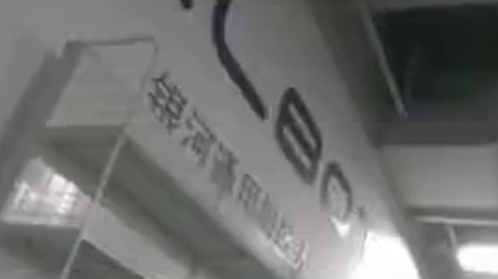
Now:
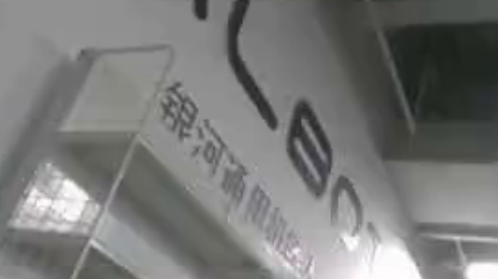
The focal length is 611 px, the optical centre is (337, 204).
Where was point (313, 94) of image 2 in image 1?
[301, 81]
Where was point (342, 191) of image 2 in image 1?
[332, 178]
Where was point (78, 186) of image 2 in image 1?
[67, 180]
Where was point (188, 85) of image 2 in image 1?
[175, 76]
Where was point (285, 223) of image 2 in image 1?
[276, 210]
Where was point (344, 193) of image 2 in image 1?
[334, 179]
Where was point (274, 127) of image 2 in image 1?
[263, 116]
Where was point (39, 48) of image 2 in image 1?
[23, 42]
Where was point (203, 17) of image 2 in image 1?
[188, 6]
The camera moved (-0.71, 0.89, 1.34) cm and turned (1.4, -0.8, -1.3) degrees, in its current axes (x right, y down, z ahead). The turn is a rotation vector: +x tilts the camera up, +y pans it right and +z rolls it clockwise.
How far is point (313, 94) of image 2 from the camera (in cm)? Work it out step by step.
In image 1: (301, 81)
Lens distortion: small
With the camera's turn undone = (301, 81) rotated by (-1.4, 0.8, 1.3) degrees = (312, 96)
Parallax in y = 96 - 94 = 2 px, too small to triangulate
Estimated depth ~ 352.5 cm
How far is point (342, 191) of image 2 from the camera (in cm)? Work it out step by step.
In image 1: (332, 178)
Lens distortion: small
With the camera's turn undone = (332, 178) rotated by (-1.4, 0.8, 1.3) degrees = (341, 193)
Parallax in y = 193 - 191 = 2 px, too small to triangulate
Estimated depth ~ 410.7 cm
